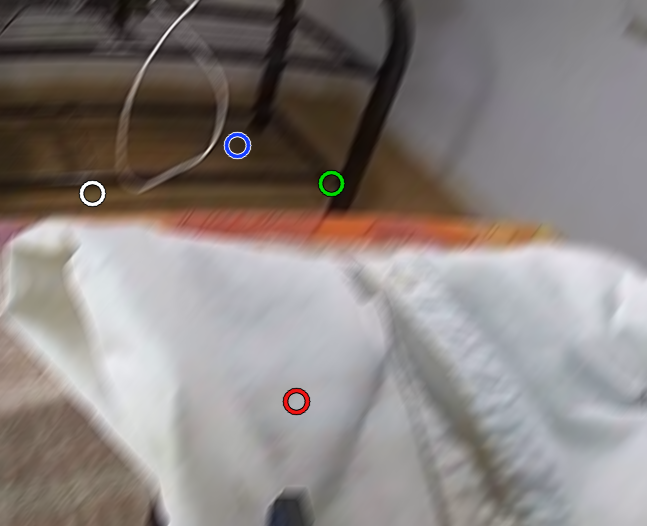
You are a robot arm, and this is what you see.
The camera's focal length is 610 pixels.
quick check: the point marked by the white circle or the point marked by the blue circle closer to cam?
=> point marked by the white circle
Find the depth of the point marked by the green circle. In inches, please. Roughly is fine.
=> 37
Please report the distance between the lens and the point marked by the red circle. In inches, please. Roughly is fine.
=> 6
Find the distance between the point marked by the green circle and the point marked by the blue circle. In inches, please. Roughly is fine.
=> 8
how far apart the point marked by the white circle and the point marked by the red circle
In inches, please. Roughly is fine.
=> 28
